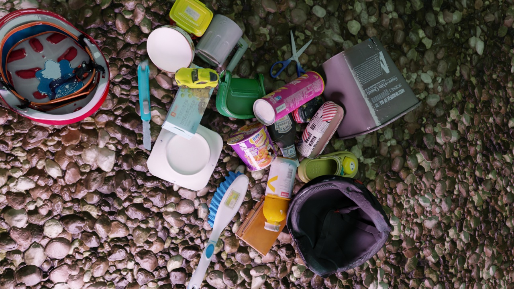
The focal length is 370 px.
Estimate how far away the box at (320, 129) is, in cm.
96.7
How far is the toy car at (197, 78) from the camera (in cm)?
86.9
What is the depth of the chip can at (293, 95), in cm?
94.4
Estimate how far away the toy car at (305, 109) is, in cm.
102.0
